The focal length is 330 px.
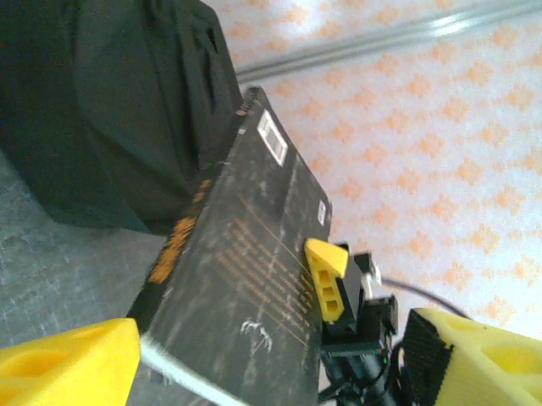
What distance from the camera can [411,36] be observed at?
2.464 feet

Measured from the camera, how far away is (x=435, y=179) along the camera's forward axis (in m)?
0.71

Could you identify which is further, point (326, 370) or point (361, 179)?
point (361, 179)

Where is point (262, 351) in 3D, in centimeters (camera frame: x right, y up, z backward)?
(-0.3, -8.4, -18.9)

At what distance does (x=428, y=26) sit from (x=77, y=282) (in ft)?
2.75

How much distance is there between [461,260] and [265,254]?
619mm

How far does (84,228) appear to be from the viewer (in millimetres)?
353

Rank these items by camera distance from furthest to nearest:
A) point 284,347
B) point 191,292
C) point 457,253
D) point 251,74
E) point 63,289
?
point 251,74 → point 457,253 → point 63,289 → point 284,347 → point 191,292

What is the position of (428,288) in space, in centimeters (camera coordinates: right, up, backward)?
(33.8, -17.6, -69.0)

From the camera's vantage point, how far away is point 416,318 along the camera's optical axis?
8.6 cm

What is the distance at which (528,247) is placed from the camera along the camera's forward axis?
64.9cm

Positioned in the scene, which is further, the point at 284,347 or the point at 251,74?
the point at 251,74

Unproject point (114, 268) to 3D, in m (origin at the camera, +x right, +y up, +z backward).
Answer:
(-0.178, -0.076, -0.388)

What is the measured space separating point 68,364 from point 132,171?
0.32 metres

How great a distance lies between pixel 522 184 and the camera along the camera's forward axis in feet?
2.19

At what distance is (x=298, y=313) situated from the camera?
0.23 meters

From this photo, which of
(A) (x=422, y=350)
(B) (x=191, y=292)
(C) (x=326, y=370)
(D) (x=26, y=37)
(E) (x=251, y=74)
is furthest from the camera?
(E) (x=251, y=74)

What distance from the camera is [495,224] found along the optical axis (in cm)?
67.1

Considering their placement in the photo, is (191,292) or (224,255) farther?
(224,255)

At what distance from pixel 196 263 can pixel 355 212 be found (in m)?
0.63

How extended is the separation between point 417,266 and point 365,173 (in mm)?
228

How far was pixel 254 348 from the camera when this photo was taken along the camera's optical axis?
7.22 inches

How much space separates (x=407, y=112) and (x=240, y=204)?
2.204 ft
